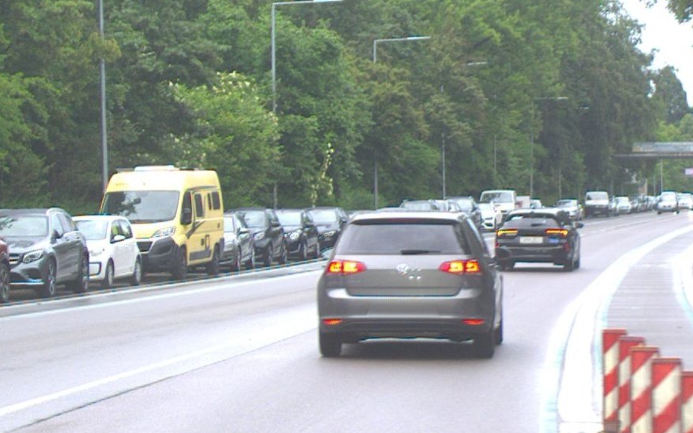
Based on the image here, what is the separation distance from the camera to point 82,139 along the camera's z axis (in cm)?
6791

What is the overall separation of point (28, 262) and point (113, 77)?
19680 mm

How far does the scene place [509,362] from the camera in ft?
82.6

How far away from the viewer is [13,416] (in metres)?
19.0

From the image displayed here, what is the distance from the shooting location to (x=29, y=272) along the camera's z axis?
47038 mm

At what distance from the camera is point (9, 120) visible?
174 ft

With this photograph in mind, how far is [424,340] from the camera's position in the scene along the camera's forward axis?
82.7ft

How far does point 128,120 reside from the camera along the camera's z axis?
68.2m

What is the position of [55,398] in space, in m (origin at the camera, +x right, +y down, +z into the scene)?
(-2.24, 1.39, 20.73)

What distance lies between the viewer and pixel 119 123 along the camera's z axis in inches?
2690

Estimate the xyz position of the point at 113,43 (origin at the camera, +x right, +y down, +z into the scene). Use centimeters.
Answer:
(-572, -421, 6610)

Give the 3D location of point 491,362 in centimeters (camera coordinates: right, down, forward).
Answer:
(135, 135, 2514)

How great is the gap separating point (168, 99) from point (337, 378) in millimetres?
50184

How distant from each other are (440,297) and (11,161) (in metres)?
35.0

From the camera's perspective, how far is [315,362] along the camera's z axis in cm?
2523
